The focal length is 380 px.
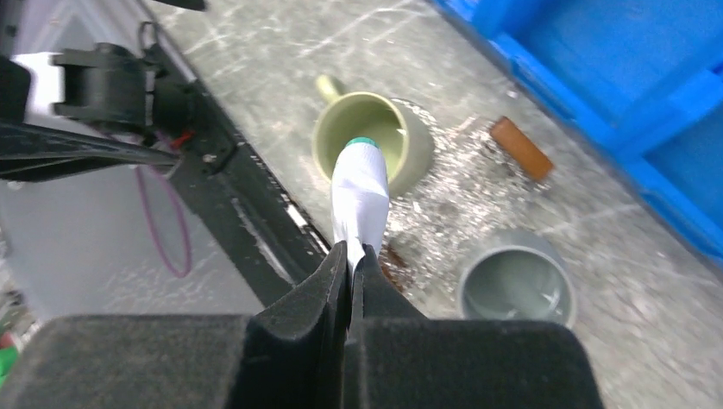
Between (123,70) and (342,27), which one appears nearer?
(123,70)

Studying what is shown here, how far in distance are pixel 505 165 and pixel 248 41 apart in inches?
13.59

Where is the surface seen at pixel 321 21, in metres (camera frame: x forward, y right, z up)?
(0.437, -0.047, 0.215)

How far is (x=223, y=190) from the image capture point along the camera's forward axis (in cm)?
49.0

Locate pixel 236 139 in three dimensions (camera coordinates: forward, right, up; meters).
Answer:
(0.481, -0.159, 0.083)

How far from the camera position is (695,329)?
0.329 m

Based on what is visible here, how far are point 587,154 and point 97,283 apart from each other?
0.690m

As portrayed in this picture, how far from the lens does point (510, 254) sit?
0.375 m

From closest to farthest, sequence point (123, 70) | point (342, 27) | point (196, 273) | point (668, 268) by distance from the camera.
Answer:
point (668, 268) < point (123, 70) < point (342, 27) < point (196, 273)

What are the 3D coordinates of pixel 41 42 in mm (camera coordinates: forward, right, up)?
(601, -511, 258)

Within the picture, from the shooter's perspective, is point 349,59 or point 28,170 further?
point 349,59

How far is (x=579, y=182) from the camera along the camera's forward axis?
35.4 centimetres

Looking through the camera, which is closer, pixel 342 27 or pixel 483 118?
pixel 483 118

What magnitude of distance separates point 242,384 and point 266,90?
473 mm

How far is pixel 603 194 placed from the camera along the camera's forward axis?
1.142ft

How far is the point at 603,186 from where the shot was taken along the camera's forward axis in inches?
13.69

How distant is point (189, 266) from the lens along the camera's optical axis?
1.696 ft

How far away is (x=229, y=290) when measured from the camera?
496 millimetres

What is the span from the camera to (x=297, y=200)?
1.517 ft

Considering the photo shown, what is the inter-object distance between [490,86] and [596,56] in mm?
97

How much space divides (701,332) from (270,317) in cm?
42.1

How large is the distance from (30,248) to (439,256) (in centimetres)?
68.0

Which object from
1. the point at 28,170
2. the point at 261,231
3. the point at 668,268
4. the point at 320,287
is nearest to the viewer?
the point at 320,287
